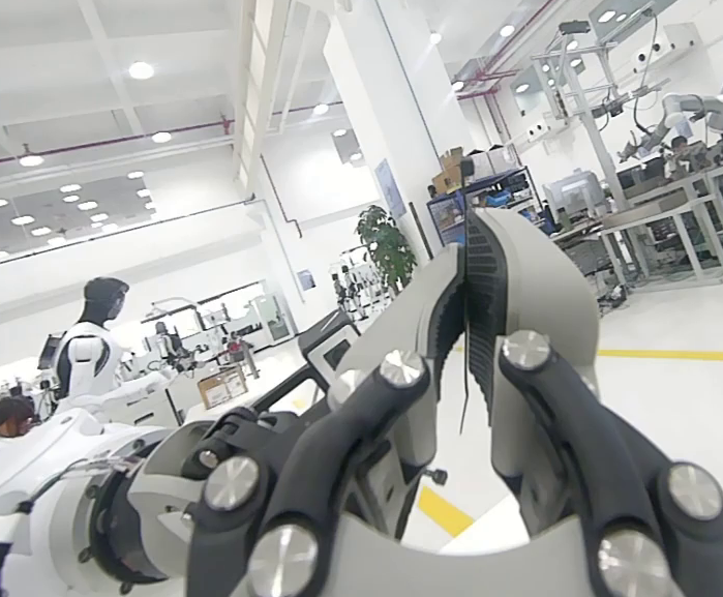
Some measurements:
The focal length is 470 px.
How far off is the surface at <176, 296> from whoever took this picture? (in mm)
6704
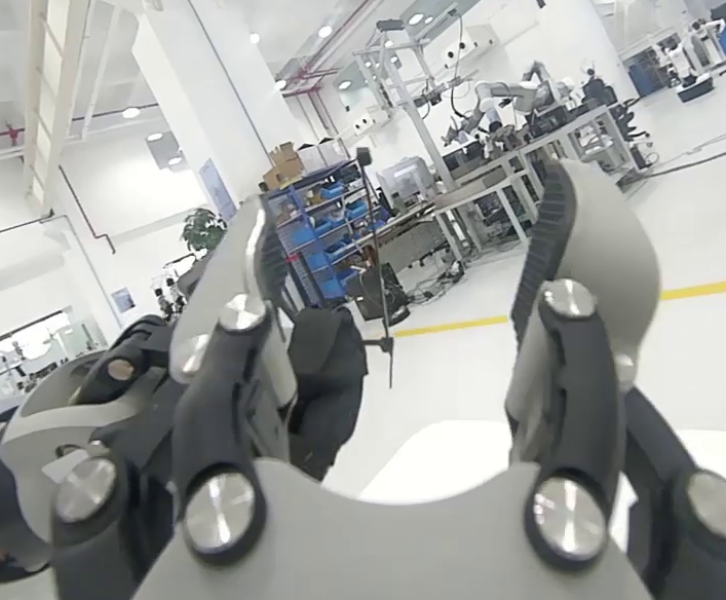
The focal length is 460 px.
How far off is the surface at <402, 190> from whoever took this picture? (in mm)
4361
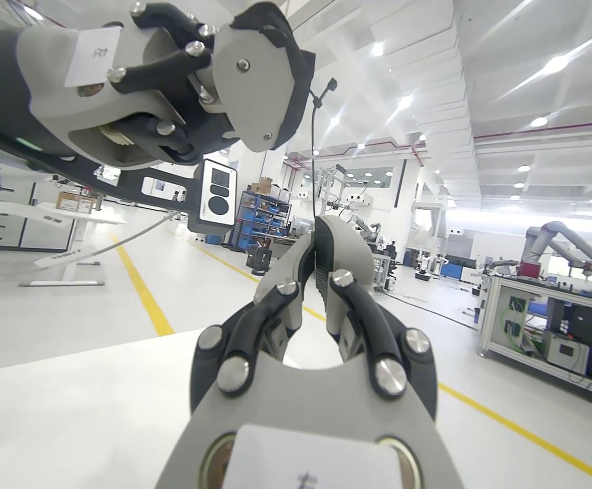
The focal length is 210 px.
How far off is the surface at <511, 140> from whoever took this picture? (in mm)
4484
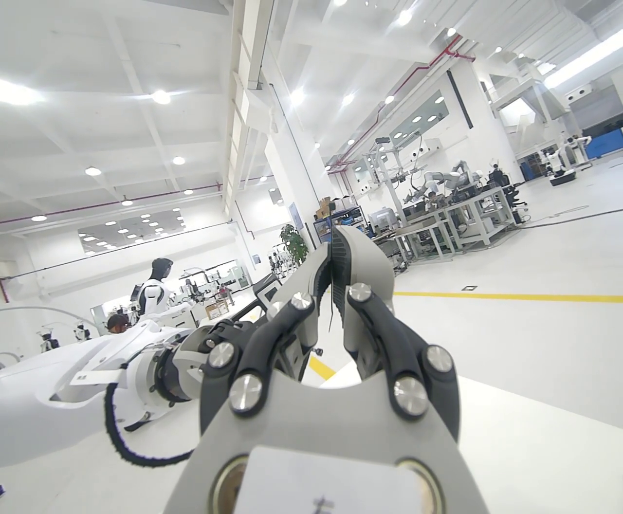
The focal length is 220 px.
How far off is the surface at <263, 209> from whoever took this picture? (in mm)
6452
